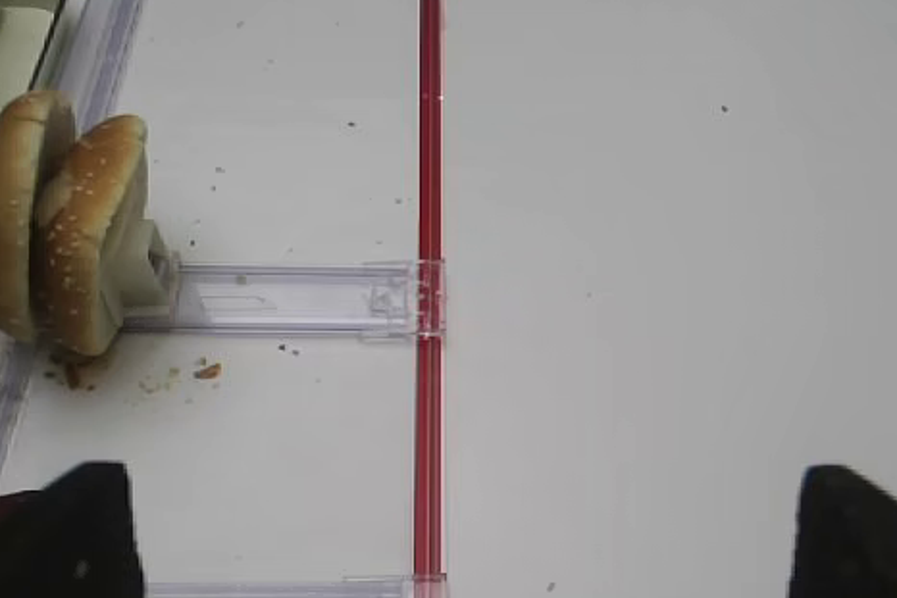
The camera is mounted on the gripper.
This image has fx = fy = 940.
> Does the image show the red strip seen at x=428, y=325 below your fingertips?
No.
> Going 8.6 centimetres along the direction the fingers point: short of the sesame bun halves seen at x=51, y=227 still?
Yes.
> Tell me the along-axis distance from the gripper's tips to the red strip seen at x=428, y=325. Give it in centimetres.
26.5 centimetres.
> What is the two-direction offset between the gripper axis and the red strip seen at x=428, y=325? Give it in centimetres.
Left: 1.5 centimetres, down: 9.3 centimetres.
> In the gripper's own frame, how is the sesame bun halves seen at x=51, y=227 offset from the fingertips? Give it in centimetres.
Left: 14.0 centimetres, down: 2.9 centimetres, forward: 20.8 centimetres.
